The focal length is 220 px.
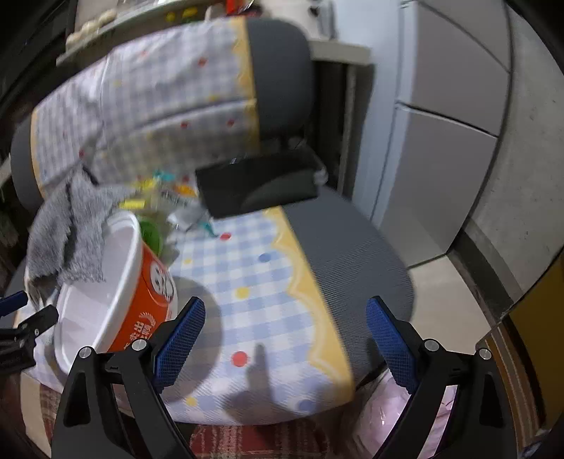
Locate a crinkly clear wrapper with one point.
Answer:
(166, 198)

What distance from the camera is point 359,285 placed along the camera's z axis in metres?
0.22

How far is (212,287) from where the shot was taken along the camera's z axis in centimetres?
23.5

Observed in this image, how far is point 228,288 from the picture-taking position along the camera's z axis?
0.767ft

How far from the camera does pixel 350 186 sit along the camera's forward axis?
2.320 ft

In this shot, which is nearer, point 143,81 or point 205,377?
point 205,377

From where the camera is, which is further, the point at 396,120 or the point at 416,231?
the point at 416,231

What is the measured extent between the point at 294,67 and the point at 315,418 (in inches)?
20.00

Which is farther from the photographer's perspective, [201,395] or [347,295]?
[347,295]

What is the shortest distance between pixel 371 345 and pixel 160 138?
440mm

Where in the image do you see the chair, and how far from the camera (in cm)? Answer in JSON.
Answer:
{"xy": [349, 254], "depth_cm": 25.6}

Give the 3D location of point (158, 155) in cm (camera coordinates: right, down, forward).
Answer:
(-23.7, -15.9, 33.7)

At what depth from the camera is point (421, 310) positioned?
655 millimetres

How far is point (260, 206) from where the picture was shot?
1.090 ft

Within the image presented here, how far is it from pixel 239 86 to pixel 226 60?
6.2 cm

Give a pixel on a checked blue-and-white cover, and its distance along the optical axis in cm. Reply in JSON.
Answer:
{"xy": [254, 282], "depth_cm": 23.8}

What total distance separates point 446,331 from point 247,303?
30.32 inches

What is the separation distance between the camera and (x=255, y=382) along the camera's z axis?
16.0cm

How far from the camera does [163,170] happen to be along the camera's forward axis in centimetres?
35.9

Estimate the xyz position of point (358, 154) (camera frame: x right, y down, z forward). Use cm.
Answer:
(23.0, -26.7, 61.0)
